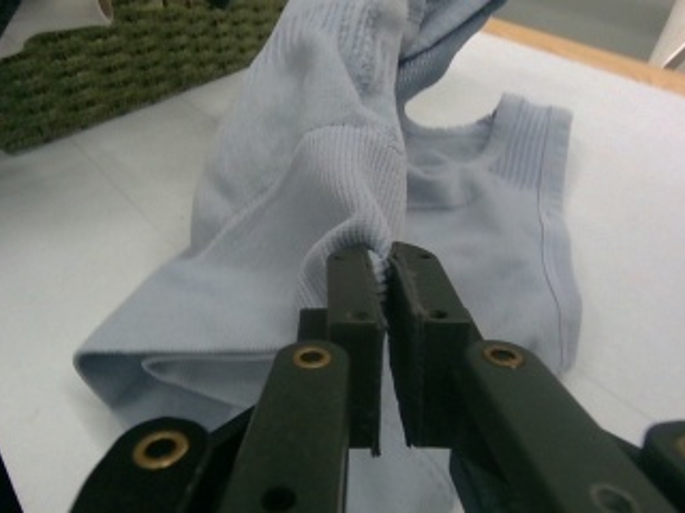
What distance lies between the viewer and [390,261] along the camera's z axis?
108mm

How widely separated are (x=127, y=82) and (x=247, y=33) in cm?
11.5

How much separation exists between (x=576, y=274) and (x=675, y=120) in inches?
7.98

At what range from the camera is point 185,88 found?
1.278 feet

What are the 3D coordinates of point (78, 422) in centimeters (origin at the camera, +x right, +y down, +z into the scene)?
(-11.0, 6.9, 19.1)

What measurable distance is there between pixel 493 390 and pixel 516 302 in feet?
0.550

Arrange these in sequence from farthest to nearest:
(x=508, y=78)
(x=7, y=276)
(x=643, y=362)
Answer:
(x=508, y=78) → (x=7, y=276) → (x=643, y=362)

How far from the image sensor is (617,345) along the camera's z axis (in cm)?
21.6

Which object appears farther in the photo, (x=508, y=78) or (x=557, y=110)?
(x=508, y=78)

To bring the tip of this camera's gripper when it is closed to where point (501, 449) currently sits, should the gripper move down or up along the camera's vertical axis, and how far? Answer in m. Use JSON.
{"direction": "down", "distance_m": 0.018}

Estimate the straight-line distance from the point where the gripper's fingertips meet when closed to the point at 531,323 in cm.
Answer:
12.5

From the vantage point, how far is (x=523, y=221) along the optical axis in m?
0.263

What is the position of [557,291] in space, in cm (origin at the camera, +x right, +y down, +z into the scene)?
(10.1, 1.7, 22.1)

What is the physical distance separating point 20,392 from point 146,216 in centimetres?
11.8

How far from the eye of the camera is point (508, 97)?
0.325 metres

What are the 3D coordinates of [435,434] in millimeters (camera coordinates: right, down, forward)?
(16, 31, 80)

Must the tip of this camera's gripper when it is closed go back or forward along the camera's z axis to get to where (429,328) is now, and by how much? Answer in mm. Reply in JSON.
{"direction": "back", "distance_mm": 35}

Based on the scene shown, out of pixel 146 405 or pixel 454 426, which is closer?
pixel 454 426

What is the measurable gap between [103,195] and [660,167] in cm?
36.8

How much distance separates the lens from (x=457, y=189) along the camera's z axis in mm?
275

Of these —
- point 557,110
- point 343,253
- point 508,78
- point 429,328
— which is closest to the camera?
point 429,328

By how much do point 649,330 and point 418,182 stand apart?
0.139 m

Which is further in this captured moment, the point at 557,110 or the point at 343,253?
the point at 557,110

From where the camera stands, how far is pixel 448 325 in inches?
3.05

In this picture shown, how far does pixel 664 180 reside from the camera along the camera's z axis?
0.996 ft

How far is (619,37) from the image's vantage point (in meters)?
1.526

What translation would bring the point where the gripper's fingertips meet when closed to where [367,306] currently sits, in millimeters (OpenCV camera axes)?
(-3, 3, -30)
